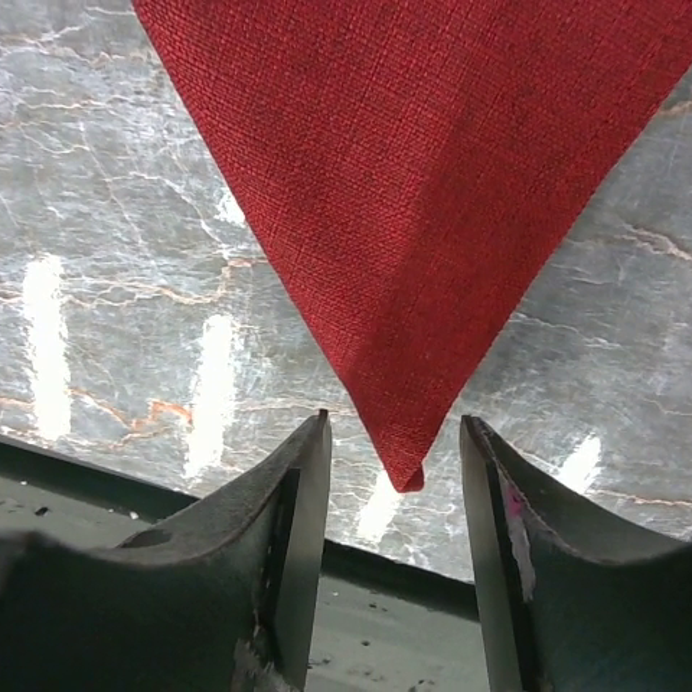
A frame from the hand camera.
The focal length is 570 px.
From the fingertips, the distance to the dark red napkin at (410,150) comes to 69mm.
